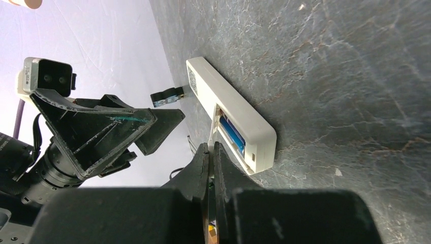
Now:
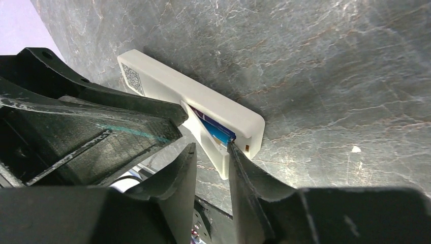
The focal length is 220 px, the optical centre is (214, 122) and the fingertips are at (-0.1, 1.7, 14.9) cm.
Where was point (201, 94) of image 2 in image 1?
[231, 99]
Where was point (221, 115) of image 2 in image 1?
[238, 120]
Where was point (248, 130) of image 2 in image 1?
[253, 138]
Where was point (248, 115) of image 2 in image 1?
[260, 123]
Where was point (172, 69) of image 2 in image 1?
[219, 75]
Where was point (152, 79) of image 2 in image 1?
[202, 81]
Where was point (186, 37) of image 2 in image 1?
[224, 47]
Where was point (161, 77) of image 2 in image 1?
[208, 80]
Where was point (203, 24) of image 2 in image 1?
[232, 36]
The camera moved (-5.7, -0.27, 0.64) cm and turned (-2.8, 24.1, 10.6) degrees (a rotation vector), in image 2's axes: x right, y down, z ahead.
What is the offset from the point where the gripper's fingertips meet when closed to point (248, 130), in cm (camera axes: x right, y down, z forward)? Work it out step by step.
Match in image 1: (253, 138)
Lens distortion: small
Corrected for the turn = (253, 138) rotated by (2.8, -24.1, -10.6) degrees = (161, 128)
Disparity in x = 161 − 248 = -87 px
Pixels from centre = 161 − 214 = -53 px
Depth = (focal length × move right − pixels from centre × move ahead) / disparity = (220 × (-5.7) − (-53) × 0.64) / (-87) = (-1254 − (-33.92)) / (-87) = -1220.08 / (-87) = 14.0 cm
Right of the camera = (x − centre x) × depth / focal length = (248 − 214) × 14.0 / 220 = 2.2 cm
Down from the camera = (y − centre y) × depth / focal length = (130 − 122) × 14.0 / 220 = 0.5 cm
Offset = (right, down, depth) − fingertips = (2.2, 0.5, 14.0) − (-0.1, 1.7, 14.9) = (2.3, -1.2, -0.9) cm
Between the fingers? maybe
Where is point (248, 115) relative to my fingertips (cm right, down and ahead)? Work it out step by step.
Match in image 1: (260, 123)
Lens distortion: small
Corrected for the turn = (260, 123) rotated by (2.8, -24.1, -10.6) degrees = (165, 112)
Disparity in x = 165 − 248 = -83 px
Pixels from centre = 165 − 214 = -49 px
Depth = (focal length × move right − pixels from centre × move ahead) / disparity = (220 × (-5.7) − (-49) × 0.64) / (-83) = (-1254 − (-31.36)) / (-83) = -1222.64 / (-83) = 14.7 cm
Right of the camera = (x − centre x) × depth / focal length = (248 − 214) × 14.7 / 220 = 2.3 cm
Down from the camera = (y − centre y) × depth / focal length = (115 − 122) × 14.7 / 220 = -0.5 cm
Offset = (right, down, depth) − fingertips = (2.3, -0.5, 14.7) − (-0.1, 1.7, 14.9) = (2.4, -2.2, -0.2) cm
Between the fingers? no
